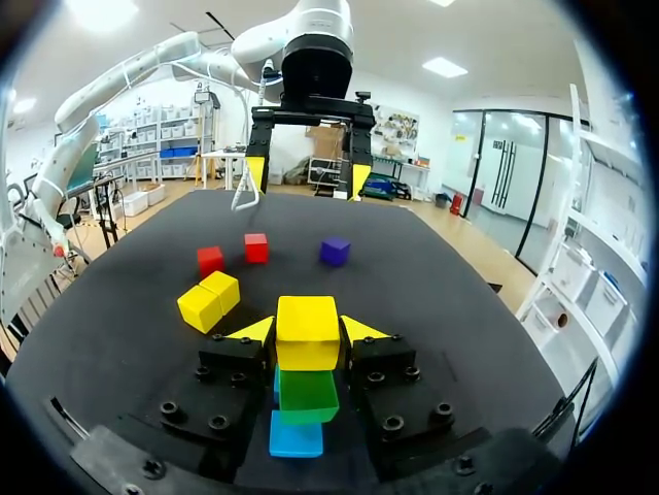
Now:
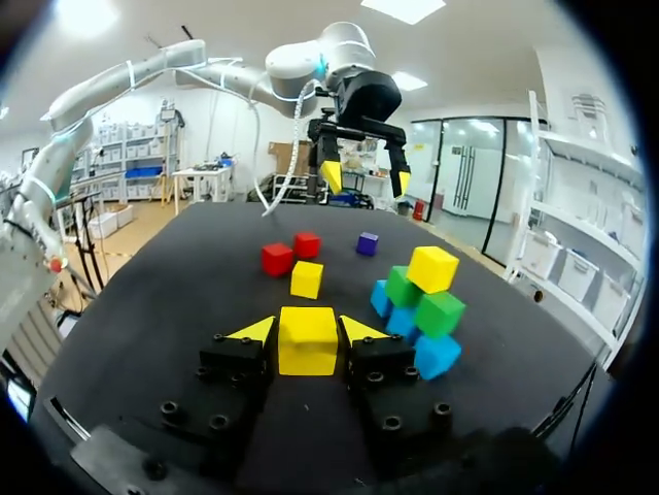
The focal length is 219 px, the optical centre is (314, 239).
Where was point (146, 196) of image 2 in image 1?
[181, 175]
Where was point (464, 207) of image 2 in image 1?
[502, 206]
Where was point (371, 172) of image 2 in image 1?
[410, 161]
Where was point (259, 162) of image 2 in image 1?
[296, 144]
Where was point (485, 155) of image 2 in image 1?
[526, 152]
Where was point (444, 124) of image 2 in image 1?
[486, 115]
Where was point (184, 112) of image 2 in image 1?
[219, 95]
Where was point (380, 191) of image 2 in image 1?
[418, 181]
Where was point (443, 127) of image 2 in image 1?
[485, 119]
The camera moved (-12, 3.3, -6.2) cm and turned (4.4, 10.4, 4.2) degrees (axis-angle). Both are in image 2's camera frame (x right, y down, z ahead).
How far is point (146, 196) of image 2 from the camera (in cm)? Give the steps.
In image 1: (181, 175)
Lens distortion: too large to triangulate
Depth: about 330.4 cm
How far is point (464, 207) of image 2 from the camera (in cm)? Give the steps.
In image 1: (502, 206)
Lens distortion: too large to triangulate
Depth: about 330.6 cm
